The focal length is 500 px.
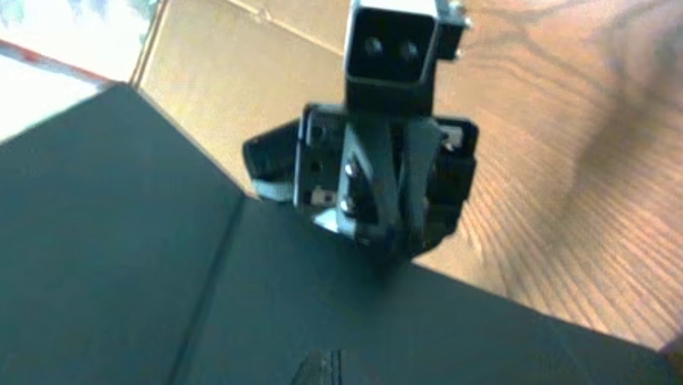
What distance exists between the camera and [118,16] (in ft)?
3.045

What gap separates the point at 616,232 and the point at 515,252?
5.10 inches

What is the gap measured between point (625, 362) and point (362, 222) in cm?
16.1

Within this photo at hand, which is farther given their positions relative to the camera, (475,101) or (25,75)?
(25,75)

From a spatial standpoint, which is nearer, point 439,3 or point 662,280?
point 439,3

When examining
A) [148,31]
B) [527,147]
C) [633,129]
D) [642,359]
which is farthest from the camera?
[148,31]

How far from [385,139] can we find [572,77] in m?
0.321

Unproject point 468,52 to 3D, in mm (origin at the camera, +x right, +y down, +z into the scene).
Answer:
(204, -225, 809)

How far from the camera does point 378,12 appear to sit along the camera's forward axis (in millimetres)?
236

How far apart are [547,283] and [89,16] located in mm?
920

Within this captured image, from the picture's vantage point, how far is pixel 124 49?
0.949 metres

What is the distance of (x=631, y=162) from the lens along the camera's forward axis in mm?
372

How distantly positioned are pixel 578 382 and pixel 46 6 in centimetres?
105.1

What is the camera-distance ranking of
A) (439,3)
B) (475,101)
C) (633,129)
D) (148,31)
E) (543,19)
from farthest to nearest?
(148,31) → (475,101) → (543,19) → (633,129) → (439,3)

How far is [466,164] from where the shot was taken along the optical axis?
288 mm

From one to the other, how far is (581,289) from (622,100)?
0.515 ft

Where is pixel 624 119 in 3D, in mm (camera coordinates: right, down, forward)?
(224, -57, 397)

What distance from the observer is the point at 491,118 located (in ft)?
2.120

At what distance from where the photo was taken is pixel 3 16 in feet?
3.028

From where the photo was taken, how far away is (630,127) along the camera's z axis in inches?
15.21

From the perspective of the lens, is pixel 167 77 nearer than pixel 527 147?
No

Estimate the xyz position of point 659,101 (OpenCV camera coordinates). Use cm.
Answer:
(23.1, -6.6, 36.6)

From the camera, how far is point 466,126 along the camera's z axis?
0.945ft
